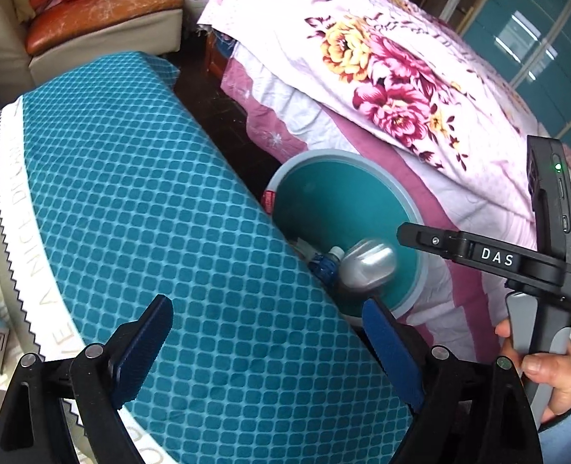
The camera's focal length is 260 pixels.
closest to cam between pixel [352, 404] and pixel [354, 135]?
pixel [352, 404]
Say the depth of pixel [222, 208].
about 20.0 cm
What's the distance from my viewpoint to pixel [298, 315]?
about 18.3 cm
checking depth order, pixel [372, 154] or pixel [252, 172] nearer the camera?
pixel [372, 154]
